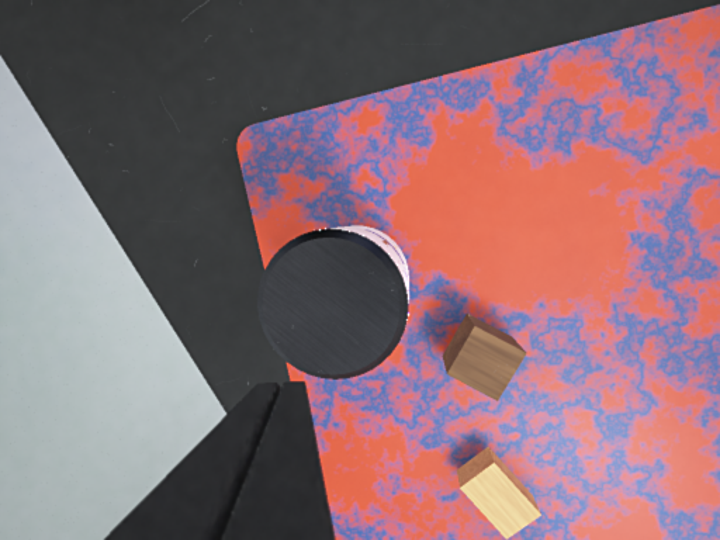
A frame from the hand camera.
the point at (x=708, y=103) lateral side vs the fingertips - Right.
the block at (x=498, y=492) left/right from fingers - 11.6cm right.
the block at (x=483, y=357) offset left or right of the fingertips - 9.7cm right.
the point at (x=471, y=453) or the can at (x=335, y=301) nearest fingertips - The can at (x=335, y=301).
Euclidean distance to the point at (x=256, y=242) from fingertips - 23.2cm.
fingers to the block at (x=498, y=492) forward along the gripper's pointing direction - 15.0cm.
